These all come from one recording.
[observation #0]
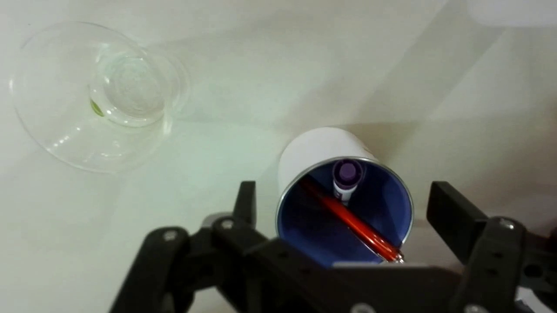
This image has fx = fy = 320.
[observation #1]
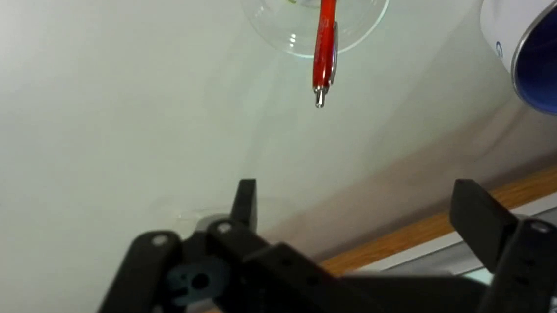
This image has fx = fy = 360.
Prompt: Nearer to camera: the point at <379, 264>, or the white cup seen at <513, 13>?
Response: Measured from the camera, the closer of the point at <379, 264> and the white cup seen at <513, 13> is the white cup seen at <513, 13>.

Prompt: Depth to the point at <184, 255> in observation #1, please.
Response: From the lens, the point at <184, 255> in observation #1 is about 111 mm away.

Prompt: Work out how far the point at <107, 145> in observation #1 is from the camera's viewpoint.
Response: The camera is separated from the point at <107, 145> in observation #1 by 428 mm.

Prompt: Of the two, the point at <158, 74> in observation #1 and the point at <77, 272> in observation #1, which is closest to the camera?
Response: In the comparison between the point at <158, 74> in observation #1 and the point at <77, 272> in observation #1, the closer to the camera is the point at <158, 74> in observation #1.

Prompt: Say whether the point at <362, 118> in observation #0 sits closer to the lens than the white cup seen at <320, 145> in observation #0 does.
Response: No.

